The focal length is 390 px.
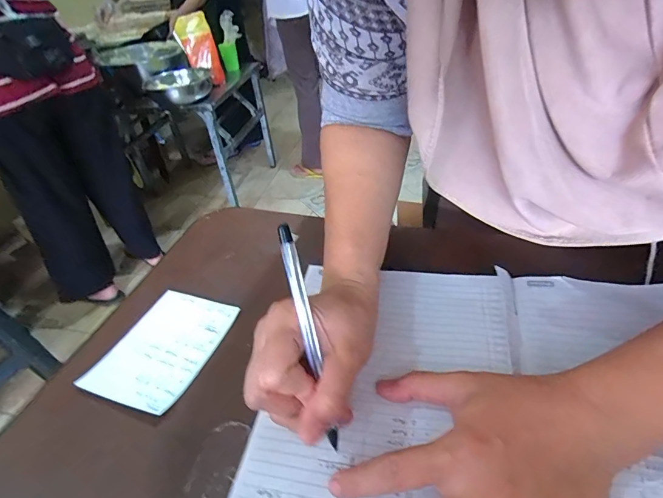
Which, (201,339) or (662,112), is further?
(201,339)

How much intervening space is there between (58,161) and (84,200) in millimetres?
223

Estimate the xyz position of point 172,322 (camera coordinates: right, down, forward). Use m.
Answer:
(-0.137, 0.063, 0.334)

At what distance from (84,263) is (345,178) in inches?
67.23

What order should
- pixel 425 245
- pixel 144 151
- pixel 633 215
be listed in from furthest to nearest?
1. pixel 144 151
2. pixel 425 245
3. pixel 633 215

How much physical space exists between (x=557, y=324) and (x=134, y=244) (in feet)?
6.31

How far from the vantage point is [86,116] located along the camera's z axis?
1.34 metres

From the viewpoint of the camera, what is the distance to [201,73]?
1.57m

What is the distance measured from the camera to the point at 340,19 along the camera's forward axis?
265 mm

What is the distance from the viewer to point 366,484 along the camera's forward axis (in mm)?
206

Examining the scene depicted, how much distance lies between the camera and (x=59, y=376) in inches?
11.40

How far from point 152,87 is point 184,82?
0.401 feet

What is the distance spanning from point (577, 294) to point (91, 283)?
6.196 feet

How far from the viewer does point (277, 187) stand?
2.04m

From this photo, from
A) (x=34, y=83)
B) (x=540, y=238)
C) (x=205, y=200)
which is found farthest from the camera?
(x=205, y=200)

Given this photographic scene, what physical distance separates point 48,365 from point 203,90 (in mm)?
1057

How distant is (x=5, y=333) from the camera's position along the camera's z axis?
3.469 feet

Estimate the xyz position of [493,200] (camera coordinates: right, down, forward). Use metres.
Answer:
(0.097, -0.029, 0.233)

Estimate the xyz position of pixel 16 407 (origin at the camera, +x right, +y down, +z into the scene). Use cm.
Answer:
(-92.8, 46.6, 114.6)

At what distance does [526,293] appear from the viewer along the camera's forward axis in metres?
0.31

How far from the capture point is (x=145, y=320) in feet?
1.09

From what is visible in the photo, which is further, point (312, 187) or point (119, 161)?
point (312, 187)
